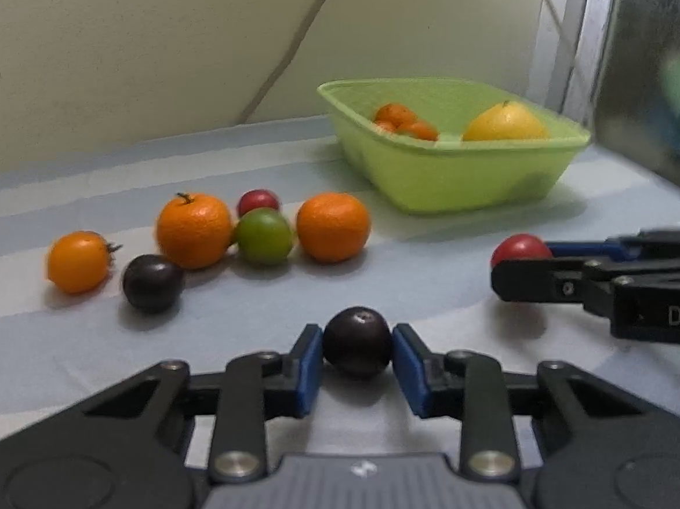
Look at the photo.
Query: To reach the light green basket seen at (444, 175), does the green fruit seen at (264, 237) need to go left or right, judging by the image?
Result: Right
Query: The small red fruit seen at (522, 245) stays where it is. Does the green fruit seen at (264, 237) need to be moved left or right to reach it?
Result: Right
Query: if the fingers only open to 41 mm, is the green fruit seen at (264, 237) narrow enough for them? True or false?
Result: True
